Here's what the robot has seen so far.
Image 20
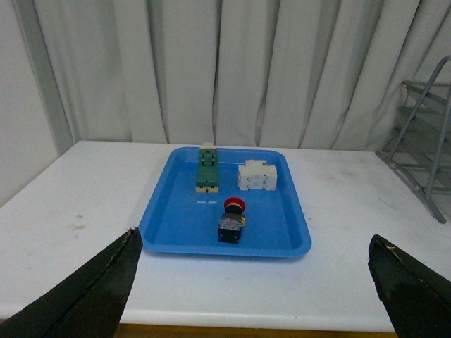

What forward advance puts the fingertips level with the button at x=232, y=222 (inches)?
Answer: 10.6
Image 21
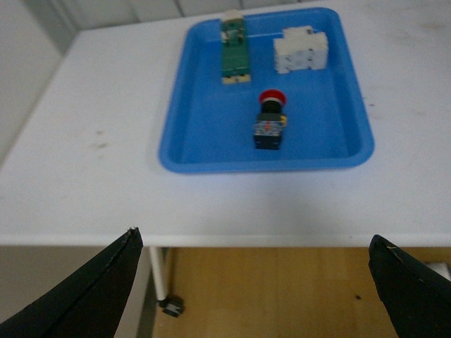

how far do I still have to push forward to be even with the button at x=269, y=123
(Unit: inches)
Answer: 10.5
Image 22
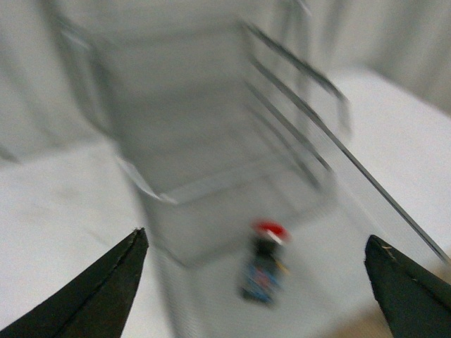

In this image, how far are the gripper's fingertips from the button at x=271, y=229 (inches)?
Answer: 8.3
